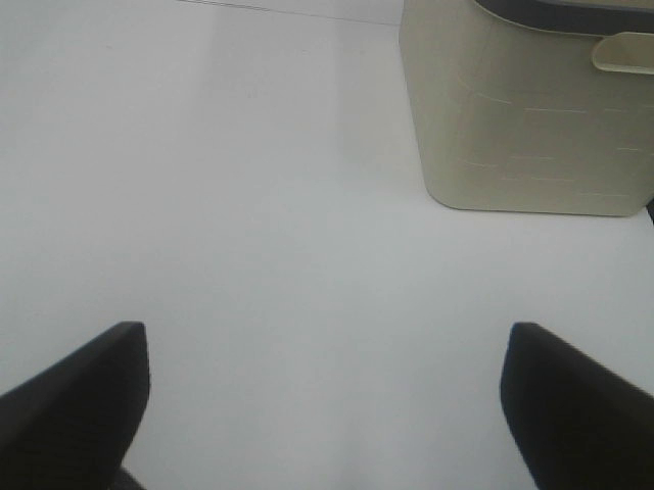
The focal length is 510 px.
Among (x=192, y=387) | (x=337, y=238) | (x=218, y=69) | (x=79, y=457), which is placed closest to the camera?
(x=79, y=457)

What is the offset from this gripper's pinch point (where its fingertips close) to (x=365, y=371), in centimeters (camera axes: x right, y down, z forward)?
(2.7, 7.2, 24.6)

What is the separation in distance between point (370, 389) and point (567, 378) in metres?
0.278

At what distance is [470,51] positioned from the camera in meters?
0.360

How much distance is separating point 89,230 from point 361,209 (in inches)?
9.16

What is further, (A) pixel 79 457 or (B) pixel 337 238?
(B) pixel 337 238

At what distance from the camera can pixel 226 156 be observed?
49.6cm

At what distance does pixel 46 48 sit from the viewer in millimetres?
589

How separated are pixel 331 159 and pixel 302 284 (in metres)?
0.148

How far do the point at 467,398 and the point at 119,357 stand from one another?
30.6cm

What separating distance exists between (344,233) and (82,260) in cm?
21.4

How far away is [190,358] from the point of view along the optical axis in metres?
0.364

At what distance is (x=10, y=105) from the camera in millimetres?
523

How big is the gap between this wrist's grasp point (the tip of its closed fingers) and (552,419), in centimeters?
4.8

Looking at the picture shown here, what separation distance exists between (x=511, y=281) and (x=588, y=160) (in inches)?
4.52

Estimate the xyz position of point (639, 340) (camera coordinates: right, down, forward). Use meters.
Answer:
(0.240, 0.087, 0.397)

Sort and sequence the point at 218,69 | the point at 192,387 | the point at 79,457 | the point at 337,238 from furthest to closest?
the point at 218,69 > the point at 337,238 > the point at 192,387 > the point at 79,457

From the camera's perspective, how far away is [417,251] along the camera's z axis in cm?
43.8

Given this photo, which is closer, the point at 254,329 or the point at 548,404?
the point at 548,404

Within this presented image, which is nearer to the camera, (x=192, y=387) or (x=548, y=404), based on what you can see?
(x=548, y=404)

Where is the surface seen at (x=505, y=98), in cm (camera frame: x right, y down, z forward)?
(12.8, -9.2, 36.8)

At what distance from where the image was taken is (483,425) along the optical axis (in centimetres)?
34.7

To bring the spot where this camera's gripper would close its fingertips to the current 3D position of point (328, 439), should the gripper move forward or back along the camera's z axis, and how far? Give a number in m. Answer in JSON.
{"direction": "forward", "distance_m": 0.215}

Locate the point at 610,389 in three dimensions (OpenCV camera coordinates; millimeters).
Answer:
(48, 28, 88)

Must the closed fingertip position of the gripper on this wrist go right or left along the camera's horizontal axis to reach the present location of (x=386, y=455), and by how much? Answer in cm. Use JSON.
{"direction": "right", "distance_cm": 3.8}

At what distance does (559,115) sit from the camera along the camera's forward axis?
0.379 metres

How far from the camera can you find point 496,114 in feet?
1.249
